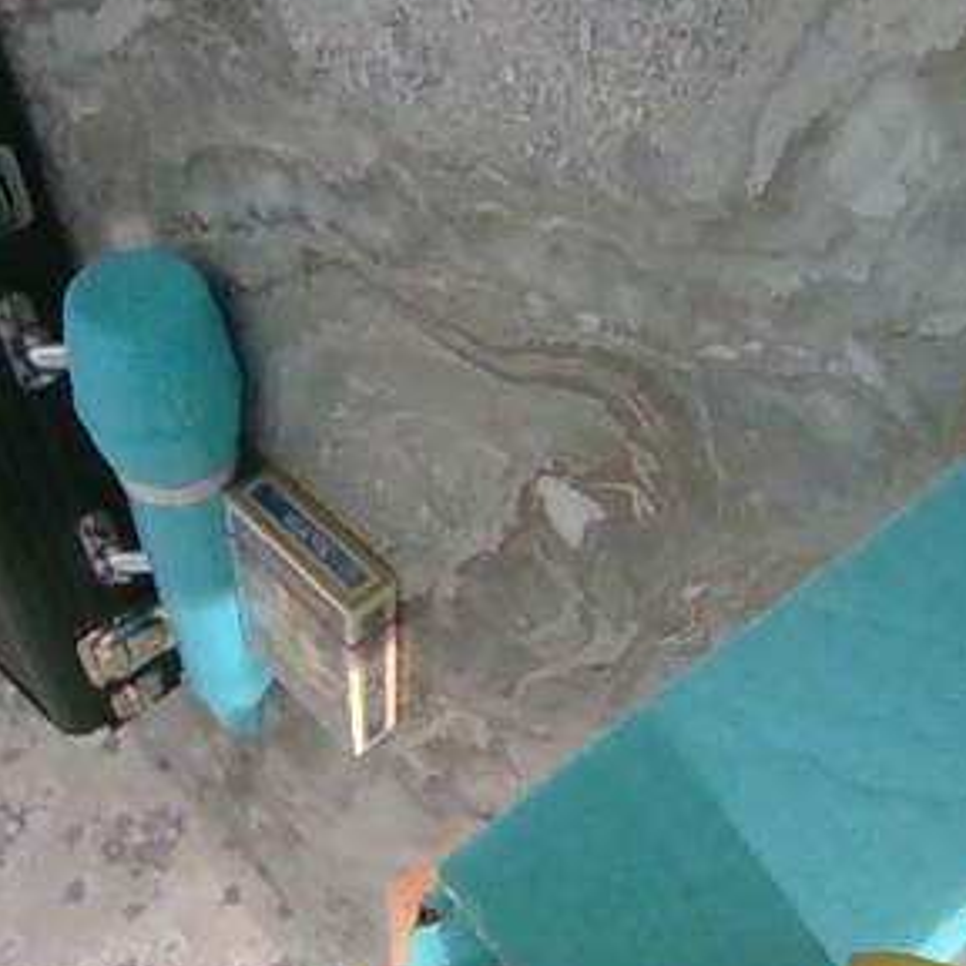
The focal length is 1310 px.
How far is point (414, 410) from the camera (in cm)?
32.8
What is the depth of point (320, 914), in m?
0.695
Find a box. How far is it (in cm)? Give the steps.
Pixel: (320, 598)
Endpoints: (228, 520), (397, 689)
Apparent size = √((397 - 228)² + (689 - 520)²) = 239 px
Actual size ≈ 7.6 cm
Distance from the camera = focal length × actual size / apparent size = 1310 × 7.6 / 239 = 41.7 cm
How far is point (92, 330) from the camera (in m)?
0.335
